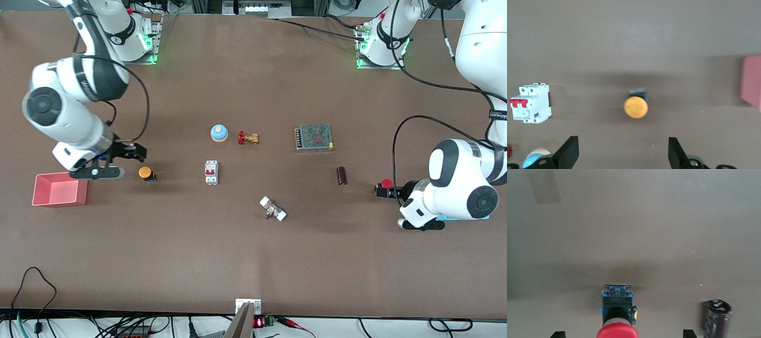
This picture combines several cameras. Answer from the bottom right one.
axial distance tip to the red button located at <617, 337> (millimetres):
22
